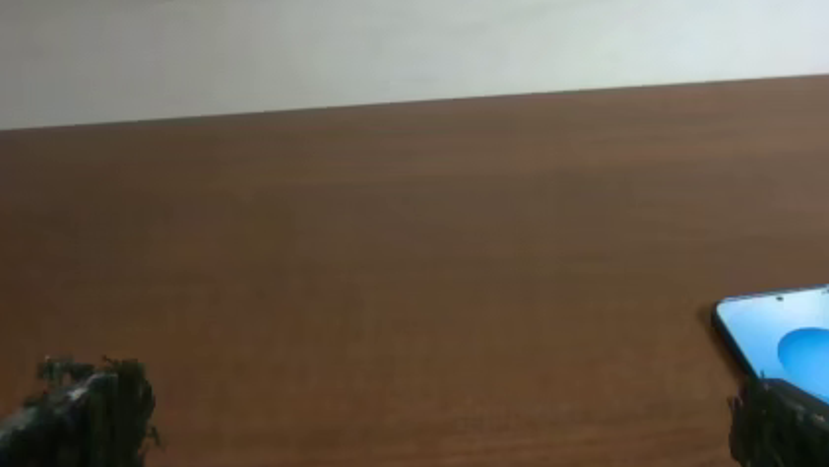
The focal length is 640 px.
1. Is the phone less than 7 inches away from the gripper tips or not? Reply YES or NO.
NO
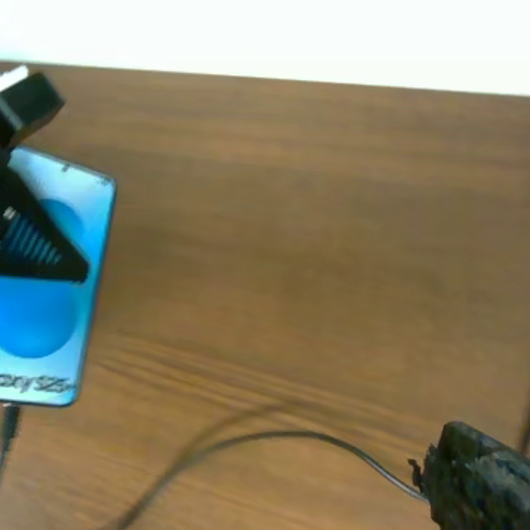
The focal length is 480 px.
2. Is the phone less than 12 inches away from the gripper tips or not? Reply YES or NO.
YES
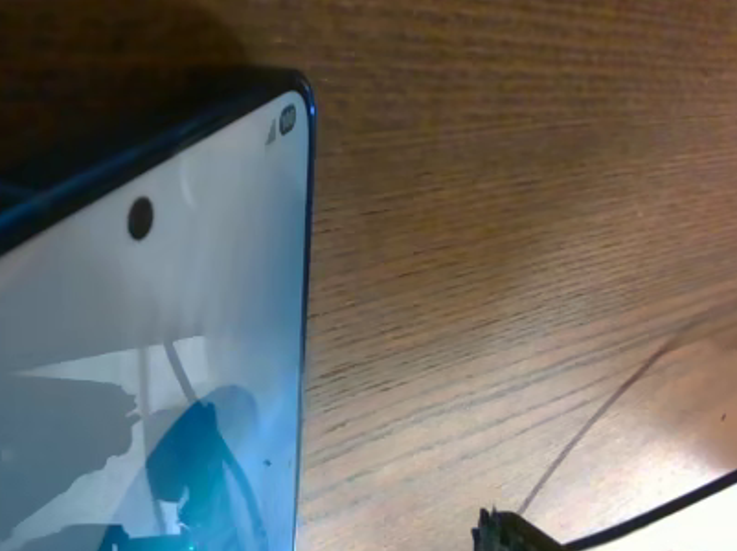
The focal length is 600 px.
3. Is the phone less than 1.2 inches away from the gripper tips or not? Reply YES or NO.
NO
